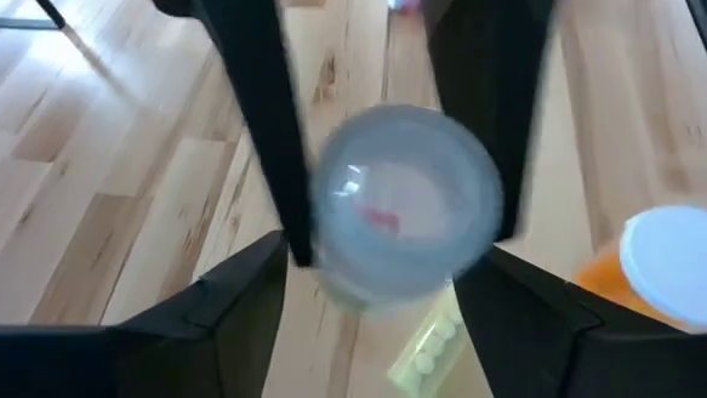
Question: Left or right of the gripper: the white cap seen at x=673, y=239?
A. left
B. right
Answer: B. right

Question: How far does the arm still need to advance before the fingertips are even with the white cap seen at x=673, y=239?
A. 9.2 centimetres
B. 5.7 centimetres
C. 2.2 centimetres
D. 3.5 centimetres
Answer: D. 3.5 centimetres

